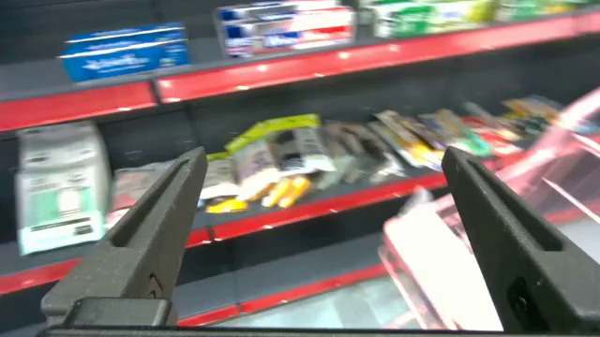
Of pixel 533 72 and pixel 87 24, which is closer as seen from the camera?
pixel 87 24

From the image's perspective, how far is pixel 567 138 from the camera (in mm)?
604

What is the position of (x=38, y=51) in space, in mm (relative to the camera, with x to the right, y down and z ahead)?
(-612, -285, 726)

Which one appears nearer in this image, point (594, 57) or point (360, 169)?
point (360, 169)

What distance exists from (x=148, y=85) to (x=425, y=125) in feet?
2.845

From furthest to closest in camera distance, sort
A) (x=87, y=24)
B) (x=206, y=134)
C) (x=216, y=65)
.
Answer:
(x=206, y=134)
(x=87, y=24)
(x=216, y=65)

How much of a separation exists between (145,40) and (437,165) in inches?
31.62

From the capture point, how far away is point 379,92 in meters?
1.033

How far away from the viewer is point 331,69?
57.4 centimetres

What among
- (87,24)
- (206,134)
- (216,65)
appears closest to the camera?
(216,65)

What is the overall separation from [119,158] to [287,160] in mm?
543

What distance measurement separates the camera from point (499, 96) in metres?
1.183

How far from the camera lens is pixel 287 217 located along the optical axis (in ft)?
2.815

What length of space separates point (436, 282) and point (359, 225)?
0.751m

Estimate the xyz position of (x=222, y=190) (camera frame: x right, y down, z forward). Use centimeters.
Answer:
(-20.9, 5.4, 86.3)

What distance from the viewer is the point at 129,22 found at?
0.731 metres

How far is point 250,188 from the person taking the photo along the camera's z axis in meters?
0.853

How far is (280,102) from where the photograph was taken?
3.191 ft

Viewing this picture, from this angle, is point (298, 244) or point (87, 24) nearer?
point (87, 24)

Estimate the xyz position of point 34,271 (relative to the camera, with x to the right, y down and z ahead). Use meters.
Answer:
(-0.657, 0.251, 0.770)

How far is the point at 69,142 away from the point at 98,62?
1.553 feet

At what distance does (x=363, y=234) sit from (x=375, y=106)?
1.606 feet

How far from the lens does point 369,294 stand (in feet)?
3.818
